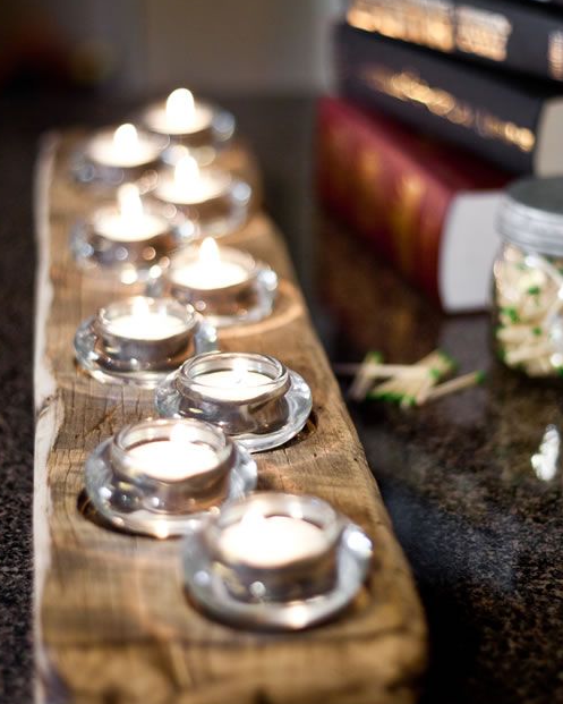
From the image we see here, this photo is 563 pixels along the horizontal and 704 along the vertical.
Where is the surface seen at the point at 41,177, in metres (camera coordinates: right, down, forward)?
(-0.25, -0.18, 1.21)

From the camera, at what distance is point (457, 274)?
38.1 inches

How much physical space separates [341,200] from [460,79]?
233 millimetres

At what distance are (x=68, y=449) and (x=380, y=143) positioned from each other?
22.5 inches

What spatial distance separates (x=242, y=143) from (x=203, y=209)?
320mm

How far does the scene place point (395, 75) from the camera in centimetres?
113

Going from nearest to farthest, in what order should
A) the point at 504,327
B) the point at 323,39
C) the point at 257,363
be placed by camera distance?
1. the point at 257,363
2. the point at 504,327
3. the point at 323,39

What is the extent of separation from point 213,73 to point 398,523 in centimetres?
198

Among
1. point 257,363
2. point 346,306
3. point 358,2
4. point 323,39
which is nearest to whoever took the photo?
point 257,363

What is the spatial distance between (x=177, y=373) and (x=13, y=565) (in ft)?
0.45

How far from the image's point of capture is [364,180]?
1130 mm

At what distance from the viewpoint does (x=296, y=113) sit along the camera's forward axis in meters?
1.67

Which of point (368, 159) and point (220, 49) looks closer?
point (368, 159)

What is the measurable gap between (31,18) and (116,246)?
6.83 feet

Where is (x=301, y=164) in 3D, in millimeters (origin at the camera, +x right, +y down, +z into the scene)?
(25, -231, 1440)

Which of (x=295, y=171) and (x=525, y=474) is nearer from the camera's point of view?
(x=525, y=474)

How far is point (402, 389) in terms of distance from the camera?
846mm

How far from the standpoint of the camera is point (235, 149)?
4.05 ft

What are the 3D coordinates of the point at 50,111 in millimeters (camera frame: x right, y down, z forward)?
(-326, -339, 1646)

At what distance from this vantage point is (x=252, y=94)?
1767 mm

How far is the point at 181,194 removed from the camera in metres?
1.01

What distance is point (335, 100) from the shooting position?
124cm

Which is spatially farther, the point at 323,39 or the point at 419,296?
the point at 323,39
